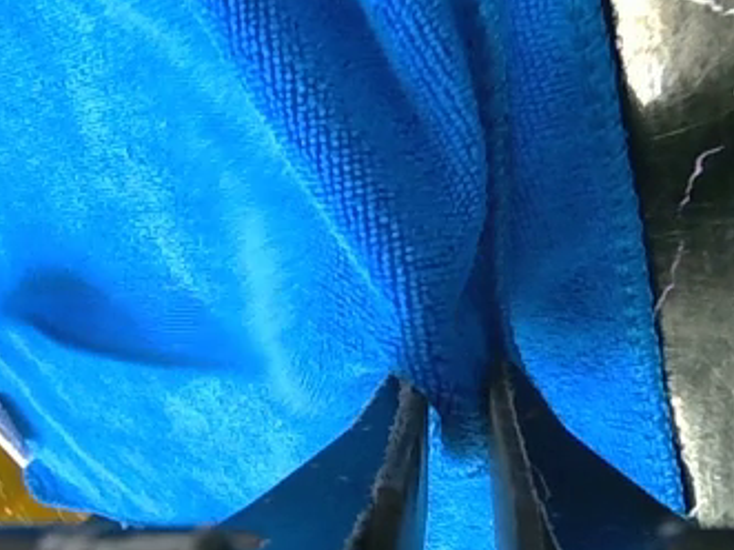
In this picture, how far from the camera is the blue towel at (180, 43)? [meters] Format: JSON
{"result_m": 0.170}

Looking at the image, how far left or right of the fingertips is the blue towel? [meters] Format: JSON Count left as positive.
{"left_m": 0.054}

